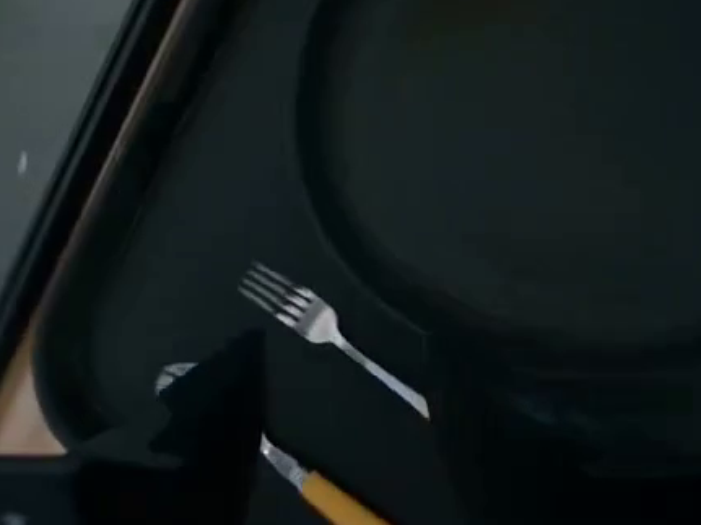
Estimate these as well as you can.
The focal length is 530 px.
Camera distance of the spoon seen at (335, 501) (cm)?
24.4 cm.
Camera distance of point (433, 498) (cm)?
23.4 cm.
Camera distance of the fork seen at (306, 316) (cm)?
26.5 cm.
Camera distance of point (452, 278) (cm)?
24.5 cm.
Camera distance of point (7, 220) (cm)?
32.1 cm.
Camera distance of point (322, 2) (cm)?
26.0 cm.
